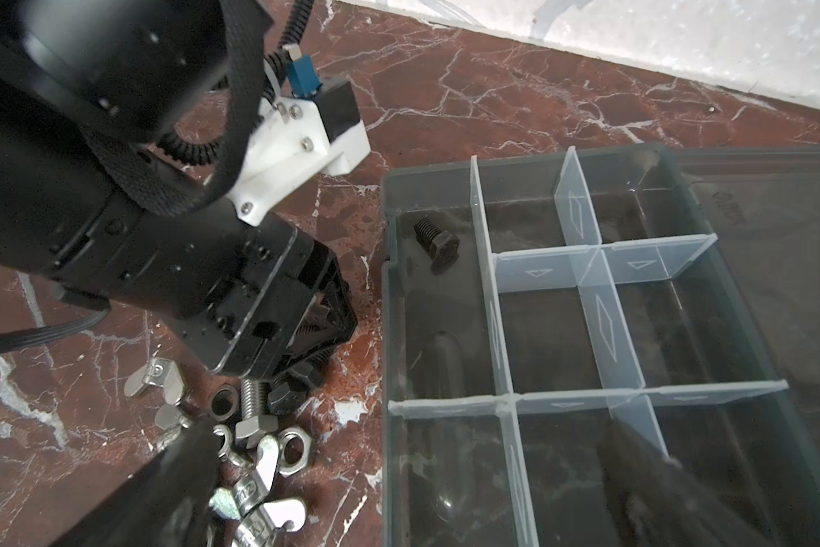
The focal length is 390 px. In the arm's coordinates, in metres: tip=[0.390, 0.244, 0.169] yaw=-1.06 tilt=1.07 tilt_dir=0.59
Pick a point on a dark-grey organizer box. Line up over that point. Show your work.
Dark-grey organizer box: pixel (586, 319)
Where the gripper would land: (434, 472)
Gap right in the image ≈ 0.105 m
Gap up in the image ≈ 0.080 m
Image right, in the arm's axes = (cos(yaw), sin(yaw)) = (cos(-1.06), sin(-1.06)) = (0.489, -0.872)
Image up, in the arm's axes = (-sin(yaw), cos(yaw)) = (0.872, 0.489)
Move = gap right * image right + gap up * image up = 0.105 * (0.489, -0.872) + 0.080 * (0.872, 0.489) = (0.121, -0.052) m
Target = tip + move = (0.390, 0.244) + (0.121, -0.052) = (0.511, 0.192) m
Length of the move = sqrt(0.121^2 + (-0.052)^2) = 0.132 m
Lined up to begin with (within 0.02 m)? 0.132 >= 0.02, so no
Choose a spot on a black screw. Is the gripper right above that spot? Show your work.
Black screw: pixel (438, 241)
Where the gripper would land: (434, 472)
Gap right in the image ≈ 0.011 m
Gap up in the image ≈ 0.130 m
Image right, in the arm's axes = (cos(yaw), sin(yaw)) = (cos(-1.06), sin(-1.06)) = (0.489, -0.872)
Image up, in the arm's axes = (-sin(yaw), cos(yaw)) = (0.872, 0.489)
Move = gap right * image right + gap up * image up = 0.011 * (0.489, -0.872) + 0.130 * (0.872, 0.489) = (0.119, 0.054) m
Target = tip + move = (0.390, 0.244) + (0.119, 0.054) = (0.509, 0.298) m
Length of the move = sqrt(0.119^2 + 0.054^2) = 0.131 m
Lined up (within 0.02 m)? 0.131 >= 0.02, so no
